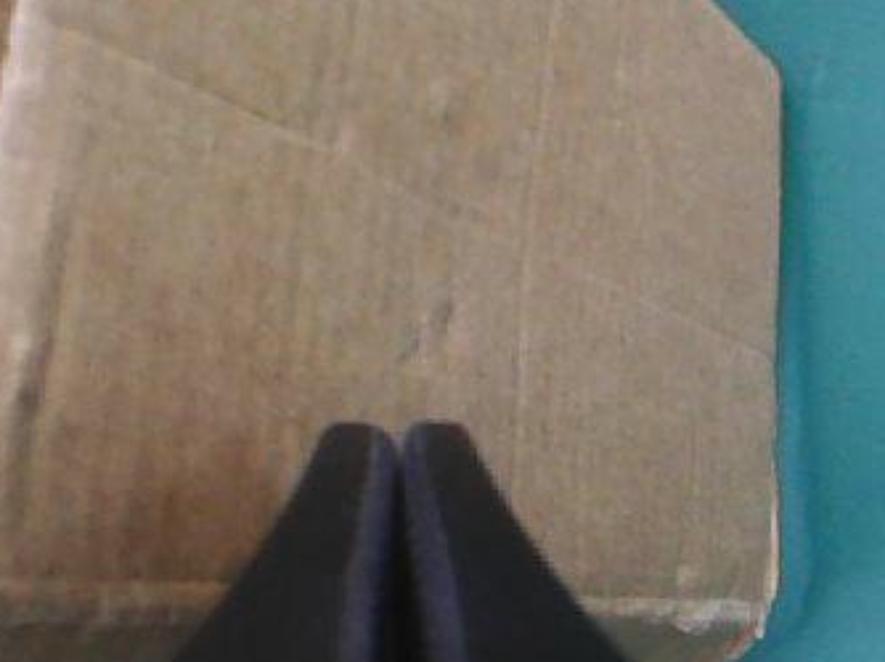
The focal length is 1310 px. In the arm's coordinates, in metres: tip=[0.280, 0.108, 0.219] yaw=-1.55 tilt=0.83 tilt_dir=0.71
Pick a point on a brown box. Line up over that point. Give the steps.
Brown box: at (388, 128)
Spot straight below the gripper: (840, 518)
Gap right in the image ≈ -0.008 m
Gap up in the image ≈ 0.042 m
Image right, in the arm's axes = (cos(yaw), sin(yaw)) = (cos(-1.55), sin(-1.55)) = (0.021, -1.000)
Image up, in the arm's axes = (-sin(yaw), cos(yaw)) = (1.000, 0.021)
Move = gap right * image right + gap up * image up = -0.008 * (0.021, -1.000) + 0.042 * (1.000, 0.021) = (0.042, 0.009) m
Target = tip + move = (0.280, 0.108) + (0.042, 0.009) = (0.322, 0.117) m
Length of the move = sqrt(0.042^2 + 0.009^2) = 0.043 m
Lined up to begin with (within 0.02 m)? 0.043 >= 0.02, so no
